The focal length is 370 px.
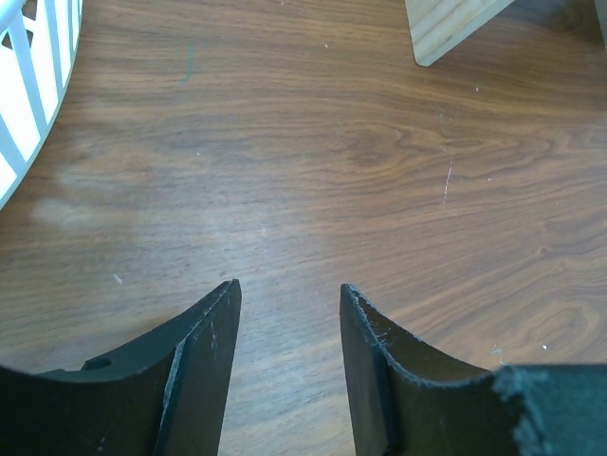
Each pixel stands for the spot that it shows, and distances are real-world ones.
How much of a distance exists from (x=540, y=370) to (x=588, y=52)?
654 millimetres

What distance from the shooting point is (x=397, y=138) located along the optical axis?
0.322m

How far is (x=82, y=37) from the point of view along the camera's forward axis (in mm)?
221

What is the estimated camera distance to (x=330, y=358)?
25.9 cm

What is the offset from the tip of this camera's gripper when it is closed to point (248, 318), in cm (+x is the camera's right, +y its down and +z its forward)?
(-3.1, 3.2, 9.0)

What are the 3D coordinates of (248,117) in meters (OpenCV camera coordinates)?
(-0.043, -0.081, 0.262)

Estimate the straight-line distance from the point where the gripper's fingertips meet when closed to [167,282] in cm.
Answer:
10.6

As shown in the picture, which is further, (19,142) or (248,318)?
(248,318)

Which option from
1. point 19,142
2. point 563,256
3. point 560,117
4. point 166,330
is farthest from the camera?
point 560,117

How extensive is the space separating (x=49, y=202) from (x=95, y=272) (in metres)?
0.045

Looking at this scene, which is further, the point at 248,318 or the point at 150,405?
the point at 248,318

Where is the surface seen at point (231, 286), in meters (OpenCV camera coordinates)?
(-0.029, 0.021, 0.138)

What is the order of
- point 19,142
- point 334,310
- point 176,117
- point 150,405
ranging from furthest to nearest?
point 334,310 > point 176,117 > point 19,142 > point 150,405

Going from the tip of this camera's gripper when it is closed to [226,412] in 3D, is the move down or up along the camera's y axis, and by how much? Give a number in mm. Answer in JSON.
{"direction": "down", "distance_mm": 86}

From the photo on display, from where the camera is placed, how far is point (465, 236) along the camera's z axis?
1.112ft

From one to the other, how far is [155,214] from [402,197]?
0.195m

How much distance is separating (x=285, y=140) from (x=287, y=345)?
5.71 inches

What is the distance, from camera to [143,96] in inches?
9.13

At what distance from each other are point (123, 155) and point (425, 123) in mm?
255

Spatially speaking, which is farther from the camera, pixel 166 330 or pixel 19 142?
pixel 19 142

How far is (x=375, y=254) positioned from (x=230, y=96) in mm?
158

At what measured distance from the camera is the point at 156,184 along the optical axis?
0.227 metres

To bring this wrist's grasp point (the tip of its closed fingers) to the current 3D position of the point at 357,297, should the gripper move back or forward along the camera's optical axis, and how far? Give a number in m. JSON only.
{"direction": "back", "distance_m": 0.024}

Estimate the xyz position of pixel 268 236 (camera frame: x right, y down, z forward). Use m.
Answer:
(-0.028, 0.003, 0.254)

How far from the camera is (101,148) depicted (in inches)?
8.50

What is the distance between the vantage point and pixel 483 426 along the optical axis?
38 mm

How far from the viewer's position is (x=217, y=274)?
23.4 cm
